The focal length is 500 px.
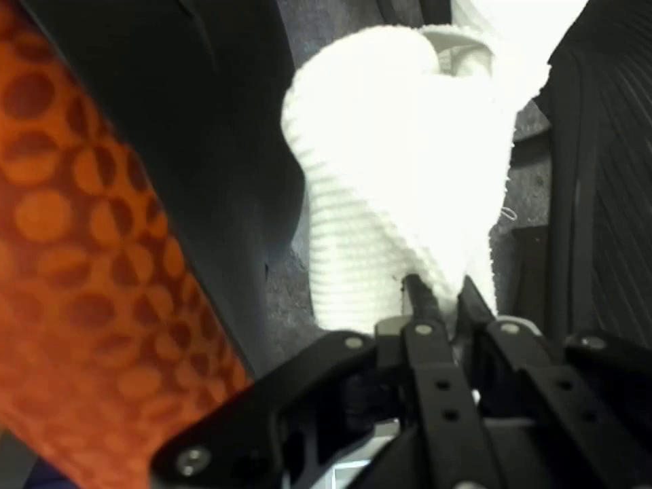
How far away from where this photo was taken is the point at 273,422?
0.094 metres

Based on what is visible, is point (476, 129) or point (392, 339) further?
point (476, 129)

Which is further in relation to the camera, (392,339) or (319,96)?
(319,96)

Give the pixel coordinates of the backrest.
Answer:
[43,271]

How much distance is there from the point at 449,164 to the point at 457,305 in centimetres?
4.6

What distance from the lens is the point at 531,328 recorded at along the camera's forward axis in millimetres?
128

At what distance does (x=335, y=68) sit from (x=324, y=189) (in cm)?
4.1

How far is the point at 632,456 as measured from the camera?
0.075 m

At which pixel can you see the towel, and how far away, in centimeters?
(396, 149), 16.4 centimeters

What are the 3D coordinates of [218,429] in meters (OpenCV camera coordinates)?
(-0.020, 0.034, 0.093)

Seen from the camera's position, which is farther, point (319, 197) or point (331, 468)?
point (319, 197)

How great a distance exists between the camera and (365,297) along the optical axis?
18.3 centimetres

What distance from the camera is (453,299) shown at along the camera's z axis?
0.158 m

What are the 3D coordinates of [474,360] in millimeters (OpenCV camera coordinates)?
(42, 33, 139)

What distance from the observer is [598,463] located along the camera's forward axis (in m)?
0.074

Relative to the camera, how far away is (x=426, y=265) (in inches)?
6.36

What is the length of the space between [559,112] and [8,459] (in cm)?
149.4

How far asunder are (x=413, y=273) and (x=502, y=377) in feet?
0.181

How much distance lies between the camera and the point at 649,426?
0.346ft
